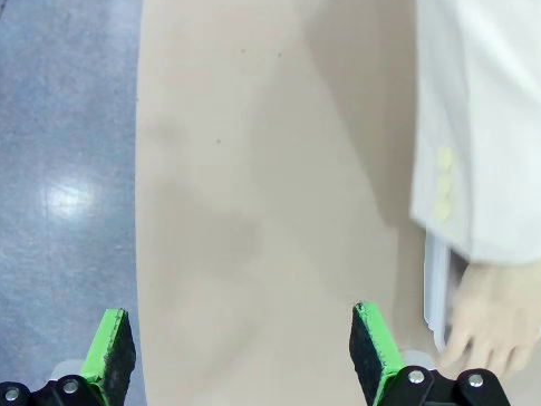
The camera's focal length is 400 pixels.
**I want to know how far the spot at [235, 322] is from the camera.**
371 mm

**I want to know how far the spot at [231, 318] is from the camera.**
371 mm

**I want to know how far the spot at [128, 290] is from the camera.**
1222 mm

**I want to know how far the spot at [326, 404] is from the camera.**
383 mm

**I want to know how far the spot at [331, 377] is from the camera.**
380 mm

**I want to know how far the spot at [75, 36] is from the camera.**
1139 mm

